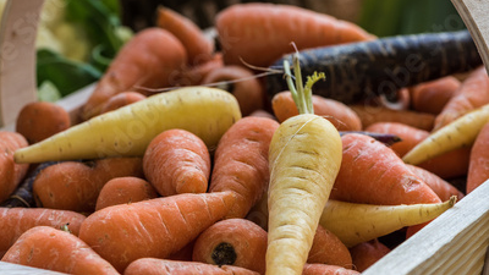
Work out which of the point at (317,66) and the carrot top stem at pixel (300,87) is closer to the camera.
the carrot top stem at pixel (300,87)
distance from camera to the thick carrot at pixel (139,125) in mm?
The depth is 611 millimeters.
Find the depth of the point at (449,243). Give it in mm.
Its depth is about 470 millimeters.
Give me the range from the camera to the point at (183,115). Give it in mm.
Estimated at 608 millimeters.
depth from camera for the point at (199,56)
Give it in mm.
798 millimeters or so.
Estimate the true distance between the carrot top stem at pixel (300,87) and the thick carrot at pixel (139,125). Give it in mm.
Around 113 millimeters.
